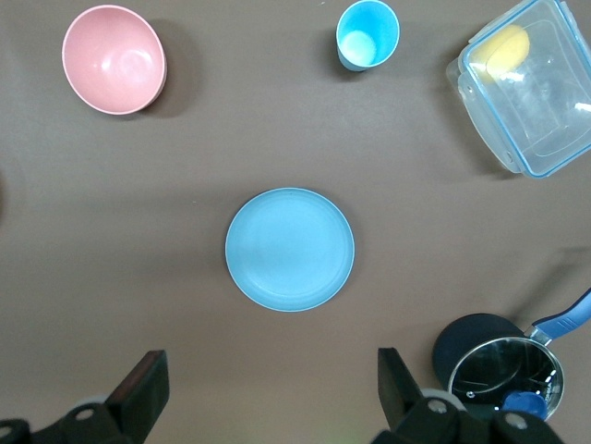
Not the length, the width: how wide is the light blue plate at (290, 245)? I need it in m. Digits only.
0.204
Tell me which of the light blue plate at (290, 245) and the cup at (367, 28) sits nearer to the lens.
cup
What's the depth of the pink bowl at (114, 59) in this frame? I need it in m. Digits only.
0.510
